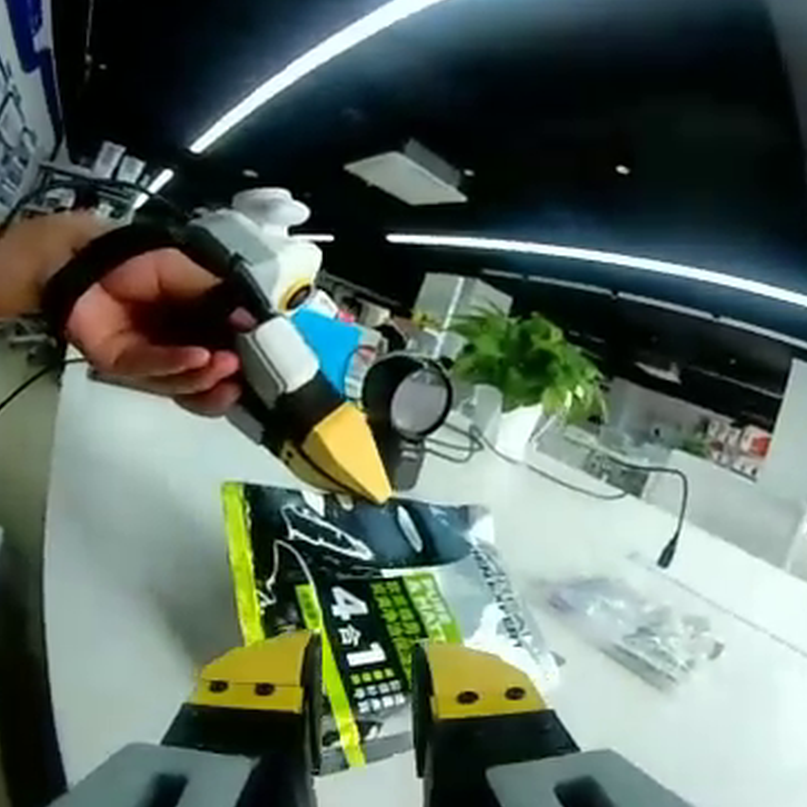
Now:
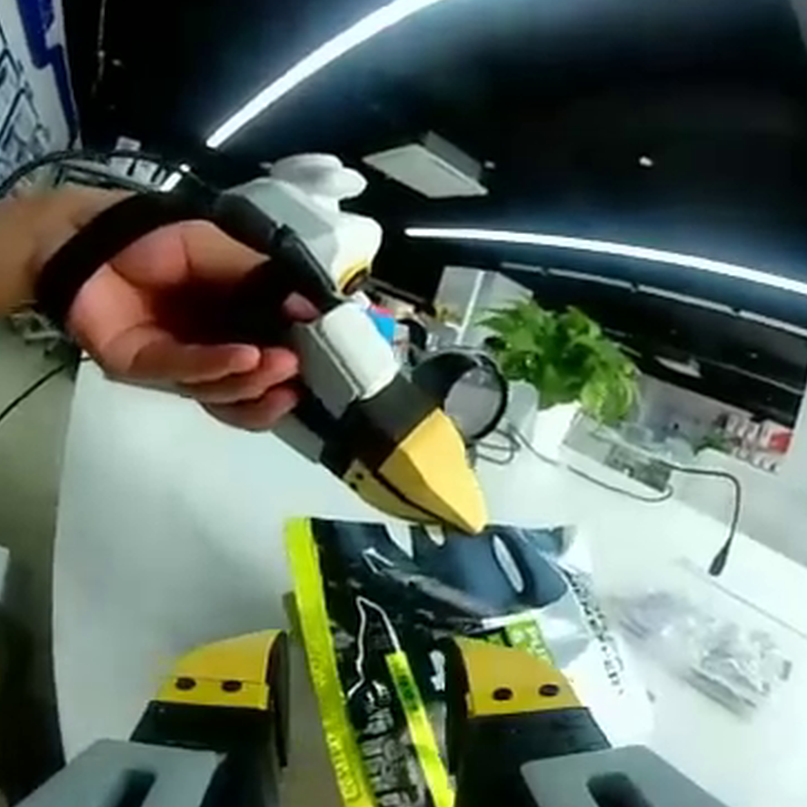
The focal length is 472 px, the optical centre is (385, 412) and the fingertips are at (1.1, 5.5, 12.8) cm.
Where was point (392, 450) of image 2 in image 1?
[309, 432]
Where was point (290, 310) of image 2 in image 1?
[234, 321]
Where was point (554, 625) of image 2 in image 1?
[452, 583]
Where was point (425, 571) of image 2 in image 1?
[333, 528]
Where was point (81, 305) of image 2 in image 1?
[76, 316]
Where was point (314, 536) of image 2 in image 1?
[244, 496]
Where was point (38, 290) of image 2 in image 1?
[43, 302]
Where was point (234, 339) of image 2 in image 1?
[192, 343]
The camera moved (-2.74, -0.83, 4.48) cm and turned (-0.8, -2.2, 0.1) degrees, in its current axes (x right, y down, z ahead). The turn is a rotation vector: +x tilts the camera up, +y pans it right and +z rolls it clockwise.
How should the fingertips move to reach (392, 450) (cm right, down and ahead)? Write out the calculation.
In image 1: (309, 432)
Lens distortion: small
Corrected for the turn = (309, 432) rotated by (0.8, 2.2, -0.1) degrees = (328, 425)
Shift in x = 328 - 392 = -64 px
Pixels from centre = 328 - 385 = -57 px
Depth = (focal length * move right - pixels from centre * move ahead) / shift = (472 * (-2.74) - (-57) * 4.48) / (-64) = (-1293.28 - (-255.36)) / (-64) = -1037.92 / (-64) = 16.2 cm
Right of the camera = (x - centre x) * depth / focal length = (392 - 385) * 16.2 / 472 = 0.2 cm
Down from the camera = (y - centre y) * depth / focal length = (450 - 412) * 16.2 / 472 = 1.3 cm
From the fingertips = (right, down, depth) - fingertips = (0.2, 1.3, 16.2) - (1.1, 5.5, 12.8) = (-0.9, -4.2, 3.4) cm
If I closed now, would that point be between the fingertips? no
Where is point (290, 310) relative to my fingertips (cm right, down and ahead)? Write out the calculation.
In image 1: (234, 321)
Lens distortion: too large to triangulate
Depth: about 17.1 cm
Right of the camera: about -3.6 cm
Down from the camera: about -3.8 cm
From the fingertips = (right, down, depth) - fingertips = (-3.6, -3.8, 17.1) - (1.1, 5.5, 12.8) = (-4.7, -9.3, 4.3) cm
If I closed now, would that point be between the fingertips? no
